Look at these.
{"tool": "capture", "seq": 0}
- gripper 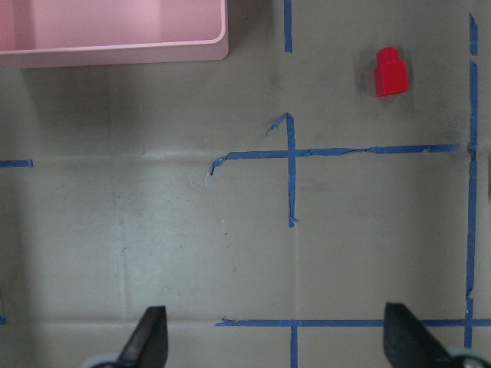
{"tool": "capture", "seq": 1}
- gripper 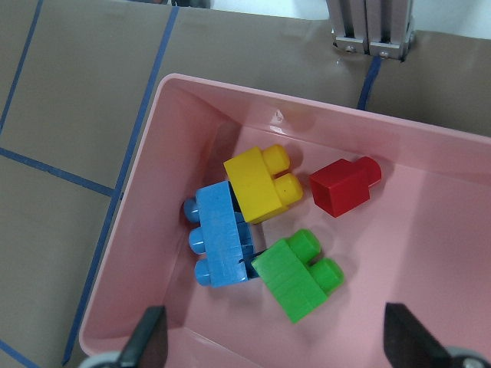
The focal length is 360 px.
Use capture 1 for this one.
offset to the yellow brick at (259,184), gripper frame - left by 0cm / up by 4cm / forward by 17cm
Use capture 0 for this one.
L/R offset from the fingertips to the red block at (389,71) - right by 16cm
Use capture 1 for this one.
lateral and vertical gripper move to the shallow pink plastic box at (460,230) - right by 16cm / up by 0cm
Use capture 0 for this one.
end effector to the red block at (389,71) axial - 30cm
